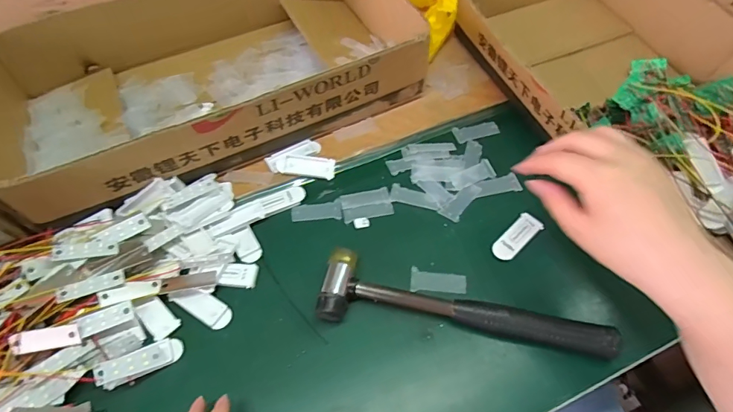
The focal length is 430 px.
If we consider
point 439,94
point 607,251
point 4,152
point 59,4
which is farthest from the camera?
point 59,4

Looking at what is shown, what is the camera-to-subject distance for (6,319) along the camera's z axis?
32.3cm

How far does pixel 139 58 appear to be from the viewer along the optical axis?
1.729 ft

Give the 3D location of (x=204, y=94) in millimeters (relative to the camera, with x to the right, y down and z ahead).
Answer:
(-187, -129, 502)

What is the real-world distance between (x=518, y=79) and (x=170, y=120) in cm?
37.4

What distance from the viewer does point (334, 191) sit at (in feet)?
1.428

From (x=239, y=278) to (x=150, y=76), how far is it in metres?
0.286

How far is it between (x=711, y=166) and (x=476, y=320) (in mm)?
260

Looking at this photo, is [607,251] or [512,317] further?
[512,317]

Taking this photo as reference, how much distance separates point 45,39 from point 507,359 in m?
0.560

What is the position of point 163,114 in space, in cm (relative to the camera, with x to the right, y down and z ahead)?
(-22.4, -10.1, 48.1)

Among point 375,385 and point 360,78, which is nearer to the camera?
point 375,385

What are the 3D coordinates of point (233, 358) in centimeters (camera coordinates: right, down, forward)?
(-10.7, 12.2, 34.9)

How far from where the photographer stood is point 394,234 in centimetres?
41.0

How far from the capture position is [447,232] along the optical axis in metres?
0.409

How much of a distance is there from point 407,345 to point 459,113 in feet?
0.882

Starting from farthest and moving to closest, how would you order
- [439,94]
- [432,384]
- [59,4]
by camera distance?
[59,4] → [439,94] → [432,384]

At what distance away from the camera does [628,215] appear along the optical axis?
0.267 m

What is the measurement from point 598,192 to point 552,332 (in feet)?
0.417

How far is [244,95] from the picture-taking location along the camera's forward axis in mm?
499

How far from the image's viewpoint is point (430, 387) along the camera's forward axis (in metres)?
0.324

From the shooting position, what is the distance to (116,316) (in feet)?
1.123

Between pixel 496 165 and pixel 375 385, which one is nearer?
pixel 375 385
